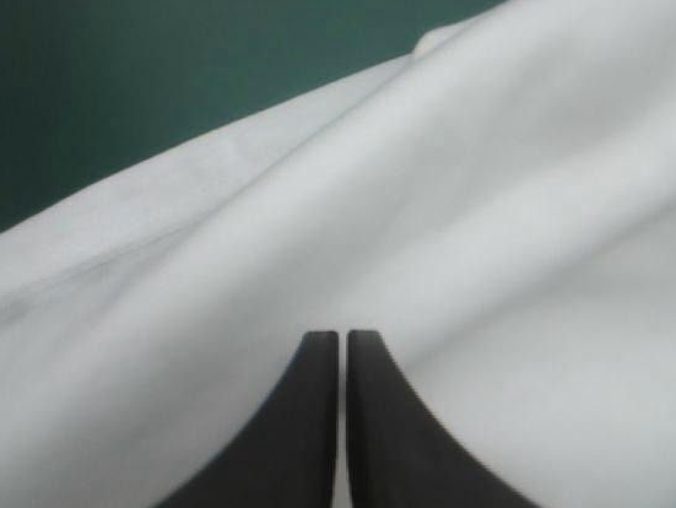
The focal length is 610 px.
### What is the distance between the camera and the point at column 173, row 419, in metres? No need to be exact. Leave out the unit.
0.16

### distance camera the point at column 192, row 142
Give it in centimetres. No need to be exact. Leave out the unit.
17

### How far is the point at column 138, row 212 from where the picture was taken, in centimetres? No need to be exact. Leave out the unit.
16

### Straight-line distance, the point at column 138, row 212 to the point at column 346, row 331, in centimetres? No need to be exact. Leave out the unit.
6

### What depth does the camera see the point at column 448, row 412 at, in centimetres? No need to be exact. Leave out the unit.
17

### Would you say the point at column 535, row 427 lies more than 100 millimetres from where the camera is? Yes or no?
yes

